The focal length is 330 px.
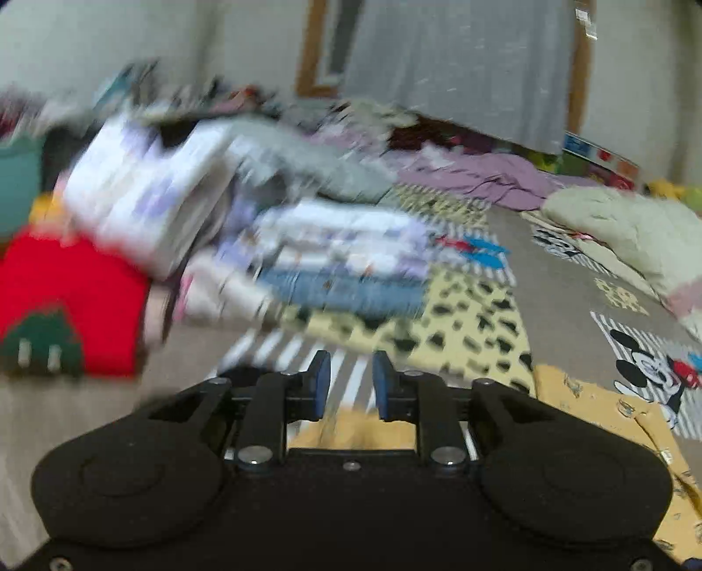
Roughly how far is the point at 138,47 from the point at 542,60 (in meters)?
2.053

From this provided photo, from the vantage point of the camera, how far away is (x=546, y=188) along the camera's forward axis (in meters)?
1.123

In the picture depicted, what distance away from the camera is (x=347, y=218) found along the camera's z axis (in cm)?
44.5

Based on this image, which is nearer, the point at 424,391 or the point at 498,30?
the point at 424,391

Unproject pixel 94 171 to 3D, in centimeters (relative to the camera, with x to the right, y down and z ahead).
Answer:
(-32.4, -13.8, 29.7)

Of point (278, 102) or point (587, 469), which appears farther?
point (278, 102)

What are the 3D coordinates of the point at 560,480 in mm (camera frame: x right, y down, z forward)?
(40, 38, 45)

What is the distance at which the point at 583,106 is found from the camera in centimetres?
119.8

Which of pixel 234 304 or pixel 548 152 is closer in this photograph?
pixel 234 304

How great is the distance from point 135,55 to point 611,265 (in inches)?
88.79

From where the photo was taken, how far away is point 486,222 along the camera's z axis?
0.893 meters

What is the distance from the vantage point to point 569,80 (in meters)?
1.159

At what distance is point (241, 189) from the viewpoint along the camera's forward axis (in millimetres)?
386

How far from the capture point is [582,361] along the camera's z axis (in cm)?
36.9

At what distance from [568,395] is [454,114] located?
1.475 metres

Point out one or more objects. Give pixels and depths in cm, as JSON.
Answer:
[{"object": "garment", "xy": [614, 421], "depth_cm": 26.8}]

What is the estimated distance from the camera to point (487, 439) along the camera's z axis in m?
0.069

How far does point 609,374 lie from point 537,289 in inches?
9.20
